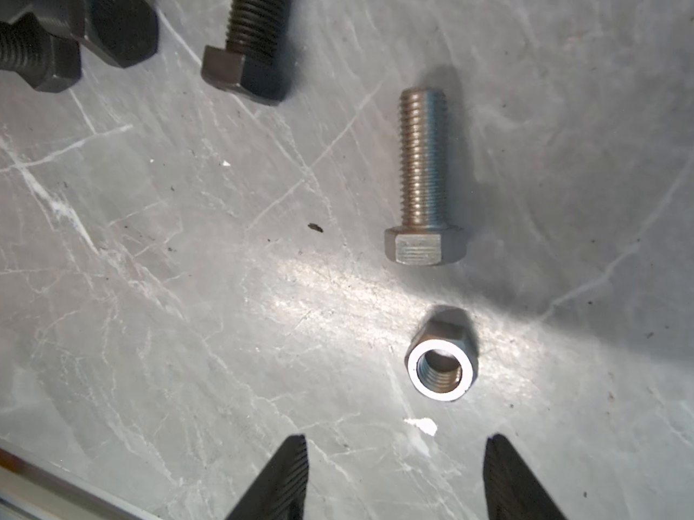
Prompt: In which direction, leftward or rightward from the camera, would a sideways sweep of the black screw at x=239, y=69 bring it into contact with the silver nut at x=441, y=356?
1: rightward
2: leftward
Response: 1

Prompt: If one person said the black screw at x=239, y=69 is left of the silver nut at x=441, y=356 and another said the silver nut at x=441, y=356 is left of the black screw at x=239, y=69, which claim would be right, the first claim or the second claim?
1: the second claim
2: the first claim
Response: 2

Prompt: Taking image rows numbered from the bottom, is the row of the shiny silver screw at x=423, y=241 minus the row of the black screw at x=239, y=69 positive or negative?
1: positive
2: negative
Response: 2

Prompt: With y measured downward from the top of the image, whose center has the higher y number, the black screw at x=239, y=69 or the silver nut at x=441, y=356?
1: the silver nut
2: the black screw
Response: 1

